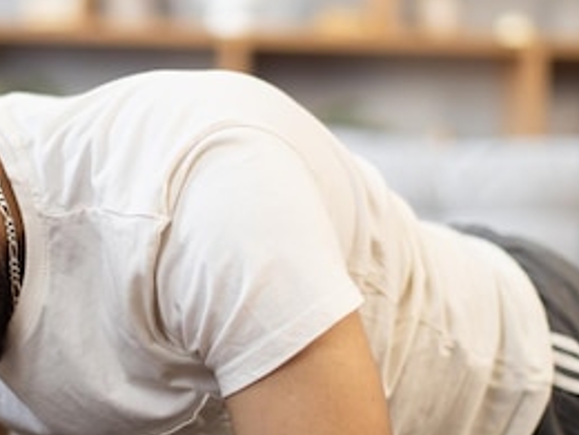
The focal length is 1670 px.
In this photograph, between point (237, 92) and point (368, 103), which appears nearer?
point (237, 92)

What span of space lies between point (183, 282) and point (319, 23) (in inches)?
155

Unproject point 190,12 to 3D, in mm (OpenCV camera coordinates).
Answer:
(-316, -653, 5318)

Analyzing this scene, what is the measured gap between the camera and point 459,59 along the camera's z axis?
5420 millimetres

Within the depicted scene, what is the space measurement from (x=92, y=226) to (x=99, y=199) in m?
0.02

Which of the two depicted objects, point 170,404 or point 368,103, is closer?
point 170,404

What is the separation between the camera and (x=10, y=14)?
5210 millimetres

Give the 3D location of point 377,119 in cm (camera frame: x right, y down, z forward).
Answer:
(28, -31, 533)

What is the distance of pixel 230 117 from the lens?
1338mm

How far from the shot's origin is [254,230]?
1.25m

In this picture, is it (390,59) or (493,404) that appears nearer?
(493,404)

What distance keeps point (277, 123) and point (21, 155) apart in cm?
23

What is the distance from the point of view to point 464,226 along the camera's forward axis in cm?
203

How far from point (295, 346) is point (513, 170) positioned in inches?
123

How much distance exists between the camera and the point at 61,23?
16.4ft

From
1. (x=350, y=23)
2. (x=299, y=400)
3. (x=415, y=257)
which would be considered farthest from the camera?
(x=350, y=23)

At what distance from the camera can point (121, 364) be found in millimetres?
1405

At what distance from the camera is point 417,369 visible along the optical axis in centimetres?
156

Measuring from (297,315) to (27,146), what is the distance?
0.34 m

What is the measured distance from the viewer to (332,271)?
49.6 inches

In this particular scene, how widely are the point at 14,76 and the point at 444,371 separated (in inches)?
145

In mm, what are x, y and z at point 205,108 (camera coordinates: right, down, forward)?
(-68, -89, 1356)

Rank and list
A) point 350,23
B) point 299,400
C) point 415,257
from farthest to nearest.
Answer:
point 350,23, point 415,257, point 299,400
